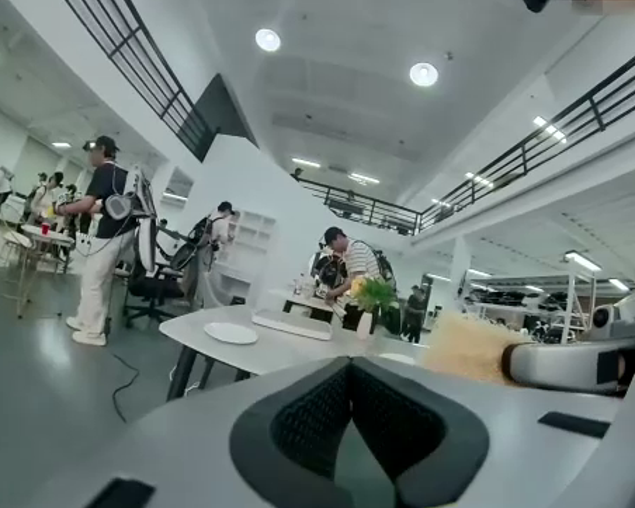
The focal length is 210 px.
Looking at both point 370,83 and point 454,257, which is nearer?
point 454,257

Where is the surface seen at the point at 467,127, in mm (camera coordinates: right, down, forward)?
(3520, -3138, 3908)

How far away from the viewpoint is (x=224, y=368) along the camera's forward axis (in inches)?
67.12

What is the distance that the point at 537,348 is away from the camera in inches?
3.04

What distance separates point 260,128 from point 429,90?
16.218 ft

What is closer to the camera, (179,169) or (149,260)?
(149,260)

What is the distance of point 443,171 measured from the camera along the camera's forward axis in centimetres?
521.4

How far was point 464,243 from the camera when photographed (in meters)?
3.406

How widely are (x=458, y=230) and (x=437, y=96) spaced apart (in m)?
3.149

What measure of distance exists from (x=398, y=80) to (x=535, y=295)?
499.5 centimetres

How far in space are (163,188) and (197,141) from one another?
54.68 inches

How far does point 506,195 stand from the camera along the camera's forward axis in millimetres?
2181

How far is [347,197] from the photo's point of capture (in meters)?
6.036

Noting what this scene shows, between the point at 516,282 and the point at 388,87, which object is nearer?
the point at 516,282

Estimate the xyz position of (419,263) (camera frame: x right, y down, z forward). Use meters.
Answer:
(2.747, 0.251, 5.326)

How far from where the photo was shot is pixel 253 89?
4803mm

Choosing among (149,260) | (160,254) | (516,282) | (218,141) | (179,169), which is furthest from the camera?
(218,141)

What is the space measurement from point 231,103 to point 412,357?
253.90 inches

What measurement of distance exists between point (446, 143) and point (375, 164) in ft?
8.167

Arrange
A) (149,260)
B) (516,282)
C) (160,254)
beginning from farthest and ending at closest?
(160,254) > (516,282) > (149,260)

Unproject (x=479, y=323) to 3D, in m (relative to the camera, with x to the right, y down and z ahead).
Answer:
(0.105, 0.047, 0.112)

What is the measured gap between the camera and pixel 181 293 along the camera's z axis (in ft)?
7.208

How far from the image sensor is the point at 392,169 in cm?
659.0
